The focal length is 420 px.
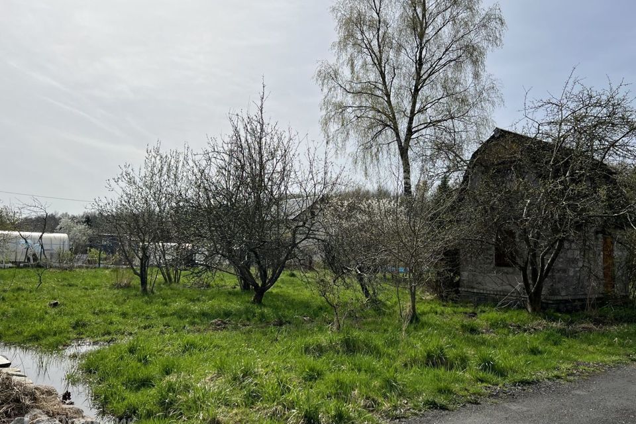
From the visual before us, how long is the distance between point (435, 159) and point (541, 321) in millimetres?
4910

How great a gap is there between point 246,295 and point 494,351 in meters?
8.69

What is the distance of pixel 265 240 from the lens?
35.3 ft

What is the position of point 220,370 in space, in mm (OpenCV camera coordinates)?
(-1243, 2023, 5355)

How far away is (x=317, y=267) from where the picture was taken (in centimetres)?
1193

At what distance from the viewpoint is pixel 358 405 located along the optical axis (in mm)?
4613

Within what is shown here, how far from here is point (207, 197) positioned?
1077 centimetres

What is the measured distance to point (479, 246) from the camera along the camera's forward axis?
12445mm

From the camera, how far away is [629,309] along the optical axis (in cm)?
1175

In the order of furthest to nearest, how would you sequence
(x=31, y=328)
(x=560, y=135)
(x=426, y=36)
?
(x=426, y=36)
(x=560, y=135)
(x=31, y=328)

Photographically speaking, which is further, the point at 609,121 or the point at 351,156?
the point at 351,156

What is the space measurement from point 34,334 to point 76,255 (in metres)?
18.2

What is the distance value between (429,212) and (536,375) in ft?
13.0

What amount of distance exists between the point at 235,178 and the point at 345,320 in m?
4.67

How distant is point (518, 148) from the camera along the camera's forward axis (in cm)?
1091

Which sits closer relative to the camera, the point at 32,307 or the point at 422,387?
the point at 422,387

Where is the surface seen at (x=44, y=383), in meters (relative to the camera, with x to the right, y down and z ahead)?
(-3.67, 2.31, 5.62)

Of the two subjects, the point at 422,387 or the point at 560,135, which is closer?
the point at 422,387

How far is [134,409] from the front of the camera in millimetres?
4633

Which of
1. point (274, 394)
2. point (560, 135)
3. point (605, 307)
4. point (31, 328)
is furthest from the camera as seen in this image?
point (605, 307)

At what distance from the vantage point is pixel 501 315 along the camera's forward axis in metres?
10.7

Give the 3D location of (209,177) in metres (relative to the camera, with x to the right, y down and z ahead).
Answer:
(-2.89, -0.93, 11.14)

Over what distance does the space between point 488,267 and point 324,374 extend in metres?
9.63
